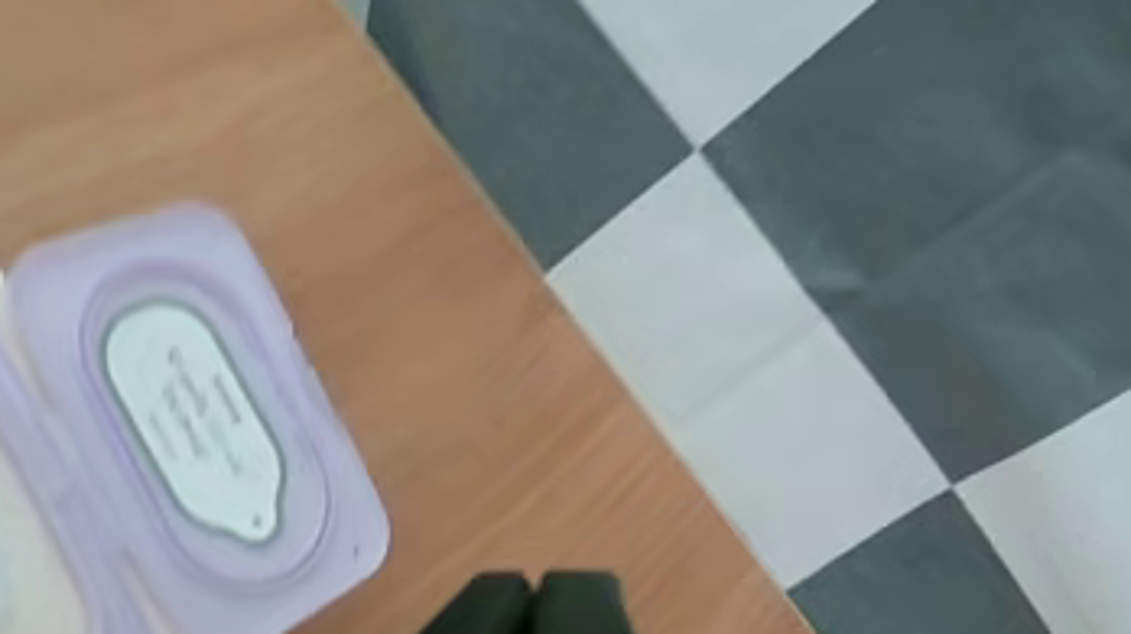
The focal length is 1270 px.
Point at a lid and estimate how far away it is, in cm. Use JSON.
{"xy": [170, 362], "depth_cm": 31.6}
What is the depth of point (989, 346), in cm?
43.5
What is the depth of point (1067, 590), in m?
0.441
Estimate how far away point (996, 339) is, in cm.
43.4
